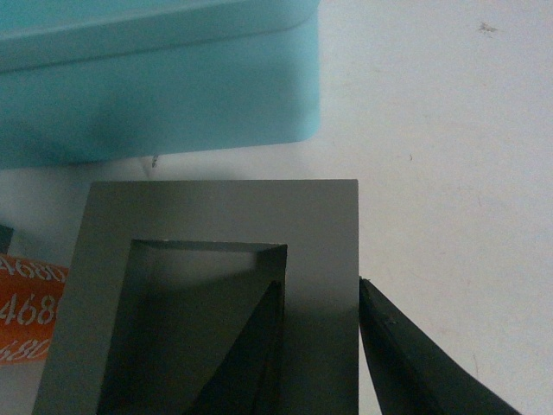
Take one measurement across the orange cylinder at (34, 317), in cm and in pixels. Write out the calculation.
Physical size ≈ 4.5 cm
Edge pixels: (34, 261), (34, 360)
Size in pixels = 360 - 261 = 99 px
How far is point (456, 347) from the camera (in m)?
0.156
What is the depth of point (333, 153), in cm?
19.8
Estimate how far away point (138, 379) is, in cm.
10.1
